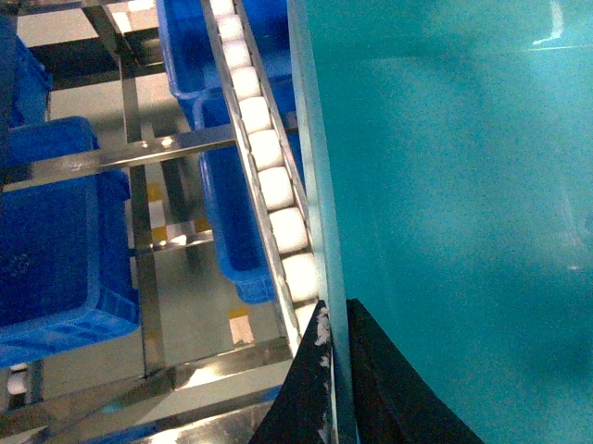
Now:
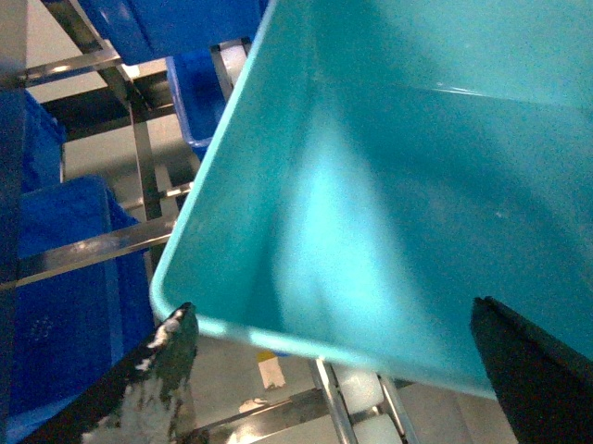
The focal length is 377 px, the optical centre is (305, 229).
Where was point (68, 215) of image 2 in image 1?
[51, 156]
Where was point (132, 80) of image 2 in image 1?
[123, 33]
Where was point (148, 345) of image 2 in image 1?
on the gripper
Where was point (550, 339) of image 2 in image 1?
on the gripper
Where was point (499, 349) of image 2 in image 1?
on the gripper
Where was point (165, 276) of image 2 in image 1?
moved
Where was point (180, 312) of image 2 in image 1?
on the gripper
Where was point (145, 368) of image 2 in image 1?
on the gripper
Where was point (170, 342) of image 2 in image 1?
on the gripper
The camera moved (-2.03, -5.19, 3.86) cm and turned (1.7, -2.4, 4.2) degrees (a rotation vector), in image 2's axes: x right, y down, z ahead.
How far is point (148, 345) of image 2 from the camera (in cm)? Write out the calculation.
In image 1: it moves with the camera, so can't triangulate
Depth by eye ≈ 7.9 cm
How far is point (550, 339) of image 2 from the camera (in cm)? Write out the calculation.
In image 1: it moves with the camera, so can't triangulate
Depth by eye ≈ 8.1 cm
